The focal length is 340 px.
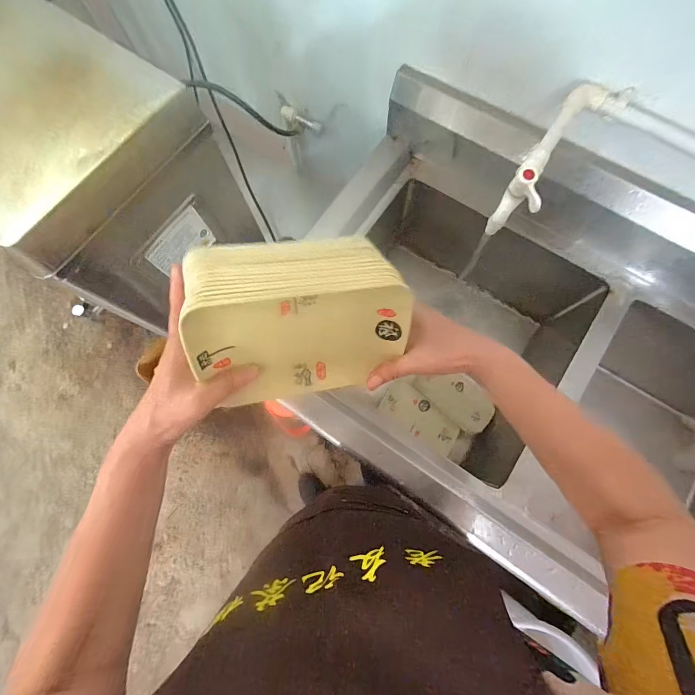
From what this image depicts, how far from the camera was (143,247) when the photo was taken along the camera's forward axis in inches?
17.34

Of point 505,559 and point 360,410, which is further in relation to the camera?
point 360,410

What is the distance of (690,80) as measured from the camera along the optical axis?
3.051 feet

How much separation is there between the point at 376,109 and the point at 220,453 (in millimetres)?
1253

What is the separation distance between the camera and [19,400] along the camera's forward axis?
1.406 metres

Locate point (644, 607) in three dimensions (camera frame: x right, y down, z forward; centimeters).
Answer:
(18.5, 16.2, 21.0)

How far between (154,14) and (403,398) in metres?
1.430

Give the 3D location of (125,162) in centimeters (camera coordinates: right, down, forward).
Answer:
(-24.1, -20.1, 36.4)

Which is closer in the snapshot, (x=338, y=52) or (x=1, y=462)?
(x=338, y=52)

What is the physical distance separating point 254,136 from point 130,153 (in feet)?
2.987

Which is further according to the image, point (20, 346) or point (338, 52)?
point (20, 346)

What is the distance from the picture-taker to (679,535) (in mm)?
258

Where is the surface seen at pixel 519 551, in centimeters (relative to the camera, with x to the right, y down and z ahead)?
(26.6, 31.5, 52.0)

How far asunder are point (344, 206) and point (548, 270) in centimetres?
44.8

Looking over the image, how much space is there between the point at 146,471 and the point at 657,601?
1.249ft

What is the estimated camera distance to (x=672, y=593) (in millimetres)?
209

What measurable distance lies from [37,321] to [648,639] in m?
1.997

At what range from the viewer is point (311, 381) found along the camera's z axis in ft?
1.115

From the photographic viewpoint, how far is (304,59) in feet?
2.545

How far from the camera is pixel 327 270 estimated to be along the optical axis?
0.286m

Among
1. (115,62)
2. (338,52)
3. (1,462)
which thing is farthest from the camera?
(1,462)

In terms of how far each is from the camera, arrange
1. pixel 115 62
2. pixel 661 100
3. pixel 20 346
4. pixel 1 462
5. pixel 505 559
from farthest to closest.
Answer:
1. pixel 20 346
2. pixel 1 462
3. pixel 661 100
4. pixel 505 559
5. pixel 115 62

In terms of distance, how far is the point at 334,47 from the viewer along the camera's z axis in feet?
2.400
